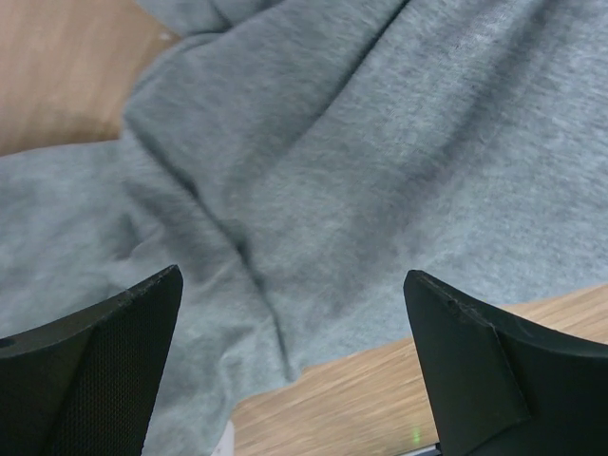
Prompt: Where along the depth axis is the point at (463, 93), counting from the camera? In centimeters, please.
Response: 14.5cm

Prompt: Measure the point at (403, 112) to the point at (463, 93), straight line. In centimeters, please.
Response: 2.4cm

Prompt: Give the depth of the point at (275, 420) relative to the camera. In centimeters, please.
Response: 31.1cm

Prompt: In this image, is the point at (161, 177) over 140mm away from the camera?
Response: yes

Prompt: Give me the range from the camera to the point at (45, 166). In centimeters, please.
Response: 17.0cm

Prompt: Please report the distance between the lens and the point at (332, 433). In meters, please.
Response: 0.309m

